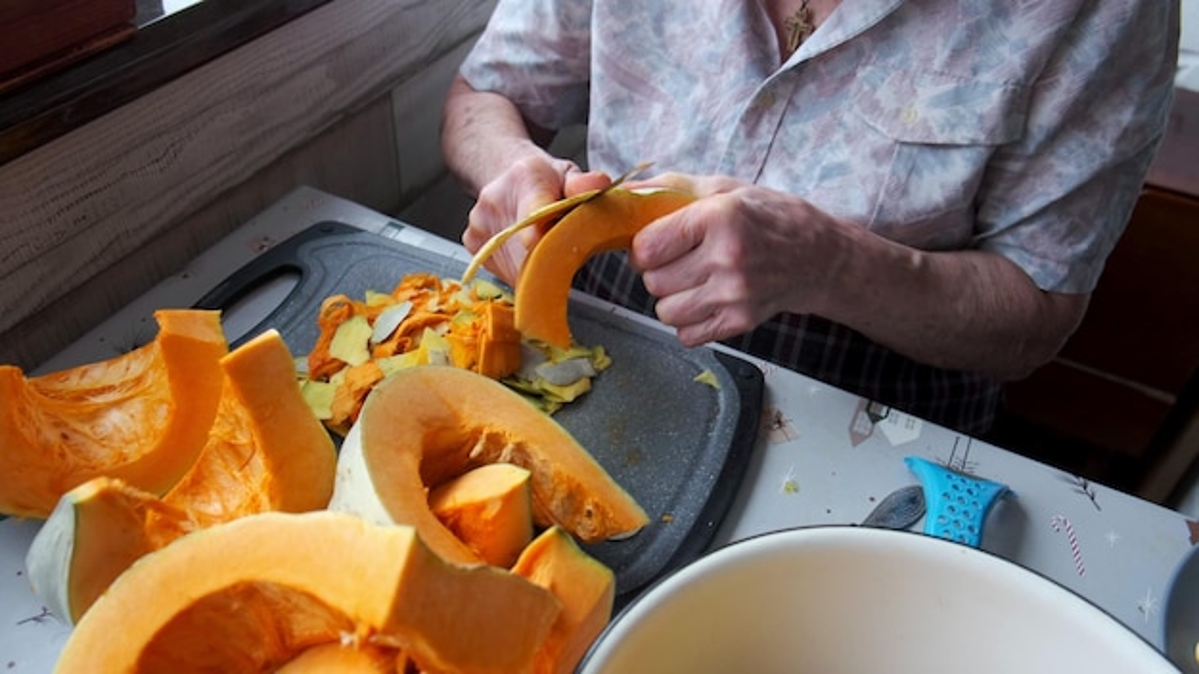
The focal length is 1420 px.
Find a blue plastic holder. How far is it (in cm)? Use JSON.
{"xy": [954, 500], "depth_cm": 89.6}
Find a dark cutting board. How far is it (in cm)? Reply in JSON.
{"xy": [610, 422], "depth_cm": 96.2}
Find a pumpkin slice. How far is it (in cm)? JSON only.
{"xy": [468, 439], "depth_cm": 86.3}
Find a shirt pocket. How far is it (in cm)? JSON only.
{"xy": [931, 148], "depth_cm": 106.9}
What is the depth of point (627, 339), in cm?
102.8
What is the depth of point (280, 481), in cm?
82.4
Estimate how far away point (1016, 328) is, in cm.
109.8
